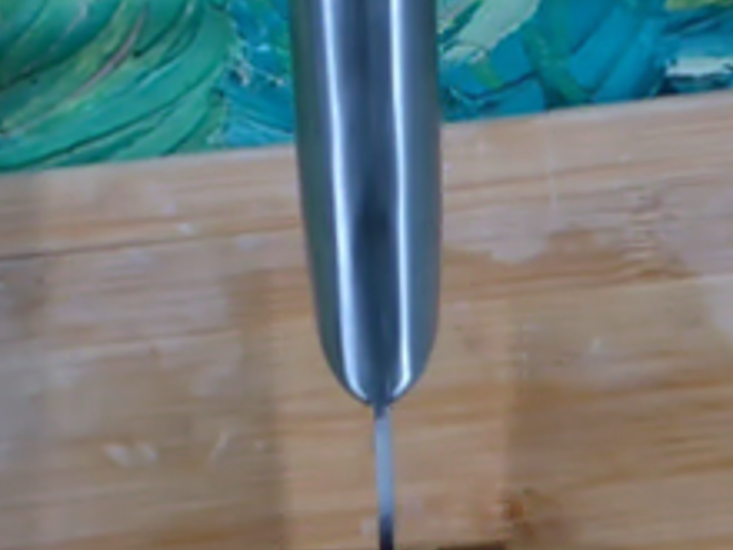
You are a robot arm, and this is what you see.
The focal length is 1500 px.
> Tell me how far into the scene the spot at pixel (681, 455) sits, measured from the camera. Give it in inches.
Approx. 9.4 inches.
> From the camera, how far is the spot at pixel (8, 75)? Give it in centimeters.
Approx. 26.3 centimeters.
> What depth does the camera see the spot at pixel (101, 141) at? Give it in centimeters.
Approx. 26.4 centimeters.
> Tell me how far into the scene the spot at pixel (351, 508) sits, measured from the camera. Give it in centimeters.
Approx. 24.4 centimeters.
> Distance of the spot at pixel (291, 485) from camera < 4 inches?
Nope.
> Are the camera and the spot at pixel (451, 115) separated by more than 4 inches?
Yep.
